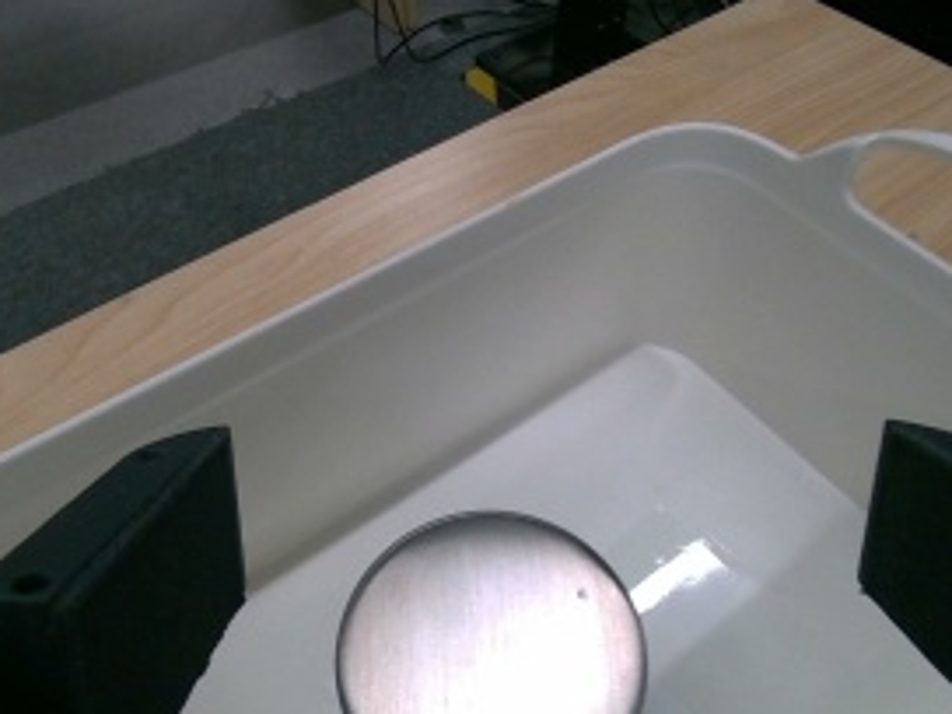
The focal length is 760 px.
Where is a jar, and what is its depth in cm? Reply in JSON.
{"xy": [491, 670], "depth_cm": 12.1}
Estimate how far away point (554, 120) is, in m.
0.39
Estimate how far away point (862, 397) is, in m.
0.24
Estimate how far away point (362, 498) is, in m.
0.25
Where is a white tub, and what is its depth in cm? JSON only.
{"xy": [813, 222], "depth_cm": 21.9}
